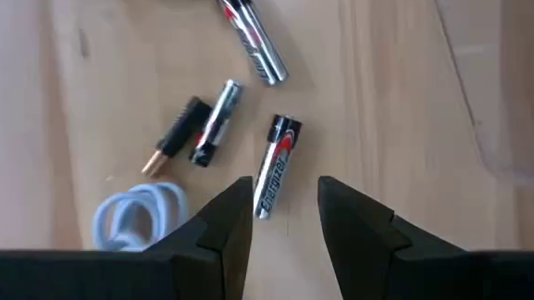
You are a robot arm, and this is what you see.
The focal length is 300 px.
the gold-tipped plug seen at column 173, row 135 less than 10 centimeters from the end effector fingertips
yep
